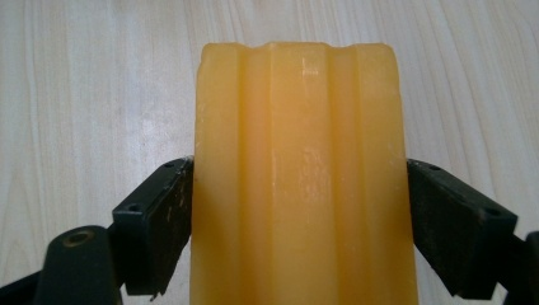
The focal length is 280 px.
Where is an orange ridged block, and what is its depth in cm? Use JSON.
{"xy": [301, 240], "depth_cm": 7.8}
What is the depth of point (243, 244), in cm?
8.0
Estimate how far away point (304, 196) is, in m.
0.080
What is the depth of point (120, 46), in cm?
18.9
